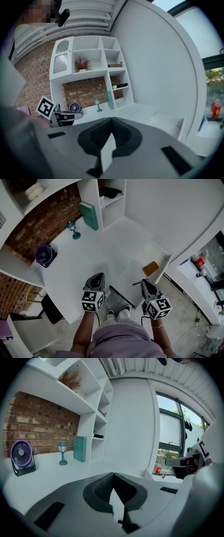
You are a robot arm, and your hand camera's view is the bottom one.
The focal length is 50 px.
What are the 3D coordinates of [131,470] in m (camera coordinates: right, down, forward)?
(0.236, 0.305, 0.612)

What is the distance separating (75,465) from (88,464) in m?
0.117

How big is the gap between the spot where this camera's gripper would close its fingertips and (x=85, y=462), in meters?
0.462

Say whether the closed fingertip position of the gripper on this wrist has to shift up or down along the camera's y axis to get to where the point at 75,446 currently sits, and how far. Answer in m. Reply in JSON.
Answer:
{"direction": "up", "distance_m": 0.062}

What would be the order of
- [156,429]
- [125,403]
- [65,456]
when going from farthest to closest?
[125,403] > [156,429] > [65,456]

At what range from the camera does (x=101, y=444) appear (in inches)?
28.80

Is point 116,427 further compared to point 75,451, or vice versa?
point 116,427

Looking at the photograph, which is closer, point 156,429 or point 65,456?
point 65,456

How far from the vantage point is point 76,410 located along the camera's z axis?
0.402m

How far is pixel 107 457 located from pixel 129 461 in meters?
0.351

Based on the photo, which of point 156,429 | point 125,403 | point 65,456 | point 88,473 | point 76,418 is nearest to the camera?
point 88,473

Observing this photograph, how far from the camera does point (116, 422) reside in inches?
31.41

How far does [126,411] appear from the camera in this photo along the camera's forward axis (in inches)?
29.75

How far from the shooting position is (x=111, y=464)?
0.545 m

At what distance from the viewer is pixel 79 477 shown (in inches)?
10.20

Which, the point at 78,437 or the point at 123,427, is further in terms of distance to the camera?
the point at 123,427

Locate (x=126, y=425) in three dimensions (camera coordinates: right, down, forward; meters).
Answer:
(0.220, -0.339, 0.770)

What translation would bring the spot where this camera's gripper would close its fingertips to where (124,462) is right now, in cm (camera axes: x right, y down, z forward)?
(14.8, 15.4, 54.5)

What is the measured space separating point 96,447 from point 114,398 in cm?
94.7

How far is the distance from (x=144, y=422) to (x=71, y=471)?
105.2 cm

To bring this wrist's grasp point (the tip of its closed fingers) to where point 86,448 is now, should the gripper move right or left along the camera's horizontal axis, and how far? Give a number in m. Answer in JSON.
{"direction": "left", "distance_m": 0.265}

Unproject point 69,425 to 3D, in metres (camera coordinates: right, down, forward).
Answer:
(-0.494, -0.248, 0.473)

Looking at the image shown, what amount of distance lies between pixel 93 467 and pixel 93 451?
390 millimetres

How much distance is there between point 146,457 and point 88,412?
98.3cm

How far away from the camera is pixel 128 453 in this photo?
78.9cm

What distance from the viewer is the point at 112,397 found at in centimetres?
67.7

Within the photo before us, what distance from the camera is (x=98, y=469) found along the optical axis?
0.408m
